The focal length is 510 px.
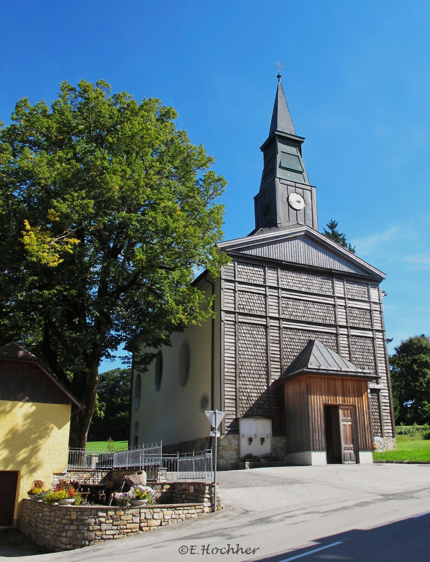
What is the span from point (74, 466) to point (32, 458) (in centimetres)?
232

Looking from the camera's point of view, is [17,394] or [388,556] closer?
[388,556]

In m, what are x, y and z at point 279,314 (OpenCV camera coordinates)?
(3.29, 1.67, 25.69)

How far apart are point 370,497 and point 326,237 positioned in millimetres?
17656

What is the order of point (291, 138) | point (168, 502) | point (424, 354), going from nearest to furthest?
point (168, 502) → point (291, 138) → point (424, 354)

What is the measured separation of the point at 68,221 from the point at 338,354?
48.7 ft

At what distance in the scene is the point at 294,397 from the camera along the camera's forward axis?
2297 centimetres

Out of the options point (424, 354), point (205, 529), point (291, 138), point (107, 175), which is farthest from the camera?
point (424, 354)

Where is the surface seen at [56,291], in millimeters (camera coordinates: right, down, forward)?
(-6006, 385, 19234)

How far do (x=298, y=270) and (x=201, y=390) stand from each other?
8.14 m

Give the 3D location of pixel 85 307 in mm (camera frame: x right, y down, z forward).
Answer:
(-5179, 1046, 20297)

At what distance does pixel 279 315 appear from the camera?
2564 cm

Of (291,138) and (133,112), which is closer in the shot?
(133,112)

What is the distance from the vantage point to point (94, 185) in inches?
759

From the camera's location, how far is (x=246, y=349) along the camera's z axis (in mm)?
24328

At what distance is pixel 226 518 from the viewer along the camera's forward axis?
39.9 feet

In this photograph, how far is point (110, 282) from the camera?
2095 centimetres

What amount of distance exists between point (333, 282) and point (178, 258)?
408 inches

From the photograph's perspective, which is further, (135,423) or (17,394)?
(135,423)

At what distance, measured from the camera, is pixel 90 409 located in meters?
20.2

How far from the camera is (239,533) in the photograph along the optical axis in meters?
10.2

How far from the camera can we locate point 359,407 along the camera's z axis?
22578 mm

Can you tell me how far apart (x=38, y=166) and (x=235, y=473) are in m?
13.5
